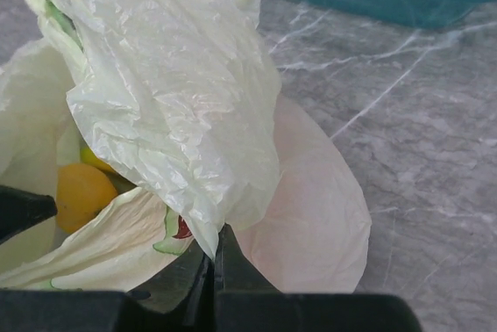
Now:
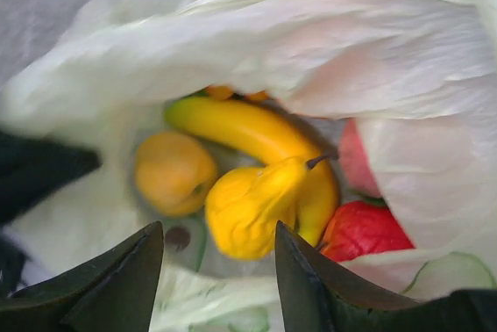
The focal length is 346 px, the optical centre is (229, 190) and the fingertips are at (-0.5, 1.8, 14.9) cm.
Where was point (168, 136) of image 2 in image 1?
[83, 166]
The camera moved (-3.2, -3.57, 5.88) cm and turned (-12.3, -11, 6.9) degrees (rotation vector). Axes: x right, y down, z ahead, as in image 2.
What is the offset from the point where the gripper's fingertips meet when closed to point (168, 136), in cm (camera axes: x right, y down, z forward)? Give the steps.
In image 1: (83, 166)
Lens distortion: small
Without the rotation = (83, 166) rotated by (12.3, 11, -6.9) degrees = (147, 107)
Shift in y = 107 - 136 = -29 px
Pixels from centre = 107 - 190 = -83 px
Depth = (focal length * move down - pixels from centre * move ahead) / shift = (346 * (-3.57) - (-83) * 5.88) / (-29) = (-1235.22 - (-488.04)) / (-29) = -747.18 / (-29) = 25.8 cm
Right of the camera = (x - centre x) * depth / focal length = (168 - 229) * 25.8 / 346 = -4.5 cm
Down from the camera = (y - centre y) * depth / focal length = (136 - 190) * 25.8 / 346 = -4.0 cm
Offset = (right, down, depth) - fingertips = (-4.5, -4.0, 25.8) - (-0.5, 1.8, 14.9) = (-4.0, -5.8, 10.9) cm
Between the fingers? no
